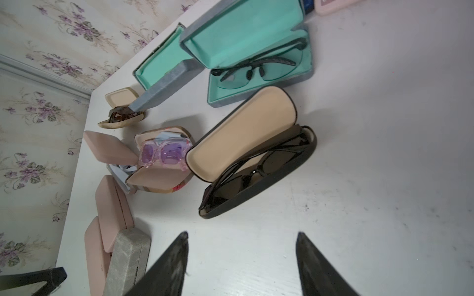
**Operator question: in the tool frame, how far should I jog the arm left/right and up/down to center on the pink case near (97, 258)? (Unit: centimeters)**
Left: 29.2 centimeters, down: 26.1 centimeters.

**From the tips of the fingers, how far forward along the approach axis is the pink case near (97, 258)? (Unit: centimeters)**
14.8 centimeters.

